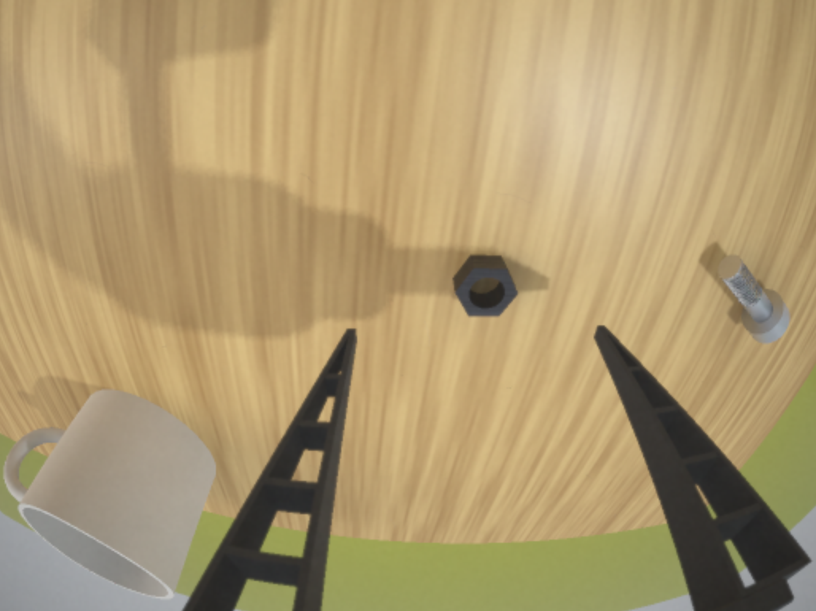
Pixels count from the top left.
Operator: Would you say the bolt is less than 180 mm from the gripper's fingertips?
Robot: Yes.
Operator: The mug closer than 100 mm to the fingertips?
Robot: No.
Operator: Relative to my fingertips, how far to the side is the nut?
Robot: Right by 6 mm.
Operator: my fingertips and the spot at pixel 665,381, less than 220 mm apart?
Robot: Yes.
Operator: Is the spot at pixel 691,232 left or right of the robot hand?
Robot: Right.
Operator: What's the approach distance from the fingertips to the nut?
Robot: 23 mm.
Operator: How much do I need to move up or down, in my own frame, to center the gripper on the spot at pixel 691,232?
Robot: Up by 24 mm.
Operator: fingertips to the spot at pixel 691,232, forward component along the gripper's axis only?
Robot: 28 mm.
